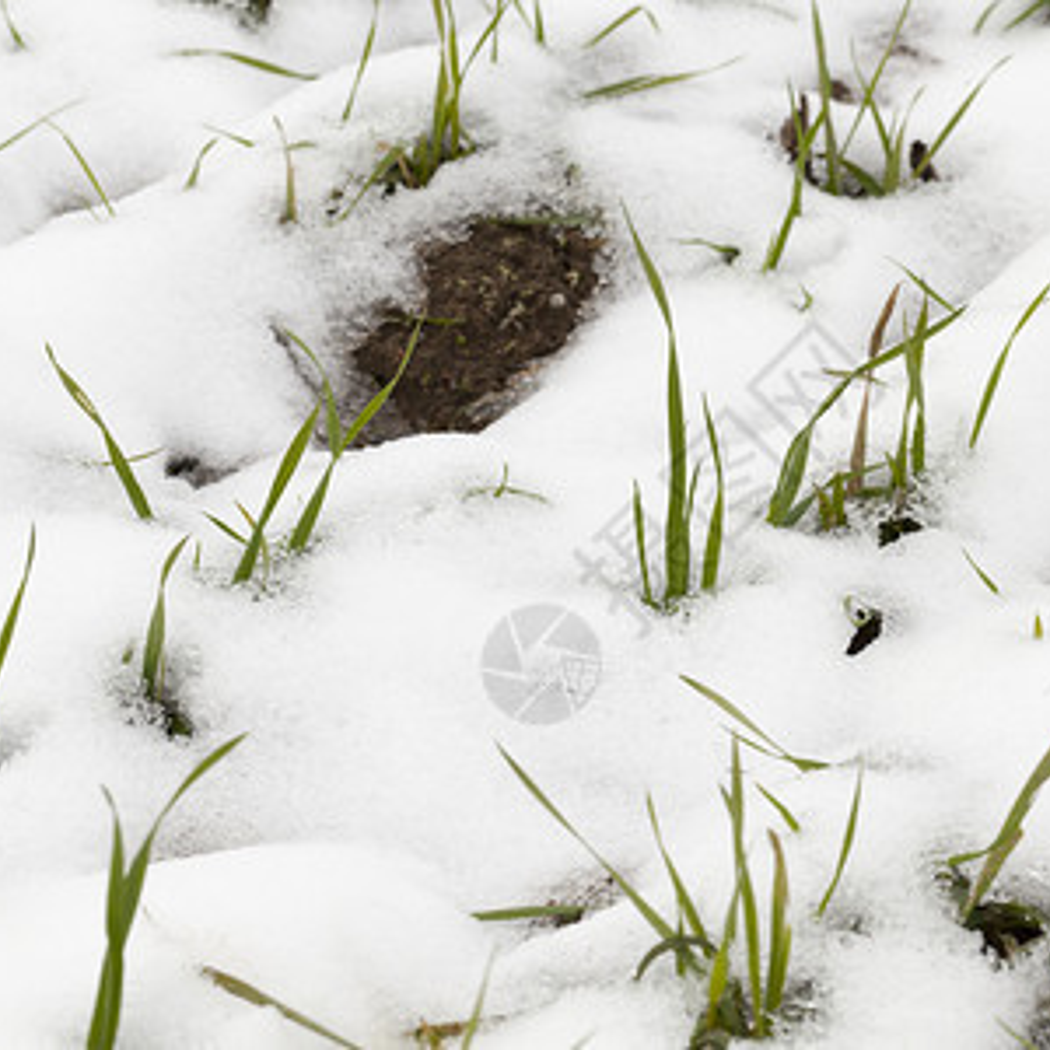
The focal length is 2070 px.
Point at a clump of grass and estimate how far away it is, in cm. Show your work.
Position in the image: (677, 477)
Edge pixels: (631, 218), (687, 596)
Size in the image = sqrt((687 - 631)^2 + (596 - 218)^2) = 382 px
Physical size: about 9.8 cm
Distance from the camera = focal length * physical size / size in the image = 2070 * 9.8 / 382 = 53.1 cm
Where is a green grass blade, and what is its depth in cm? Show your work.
Position in the image: (670, 439)
Edge pixels: (624, 211), (684, 596)
Size in the image = sqrt((684 - 624)^2 + (596 - 211)^2) = 390 px
Physical size: about 9.9 cm
Distance from the camera = focal length * physical size / size in the image = 2070 * 9.9 / 390 = 52.5 cm
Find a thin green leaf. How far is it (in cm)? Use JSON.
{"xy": [5, 635], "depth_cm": 47.9}
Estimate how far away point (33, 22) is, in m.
0.72
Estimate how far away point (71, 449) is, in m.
0.57
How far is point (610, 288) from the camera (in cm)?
64.5
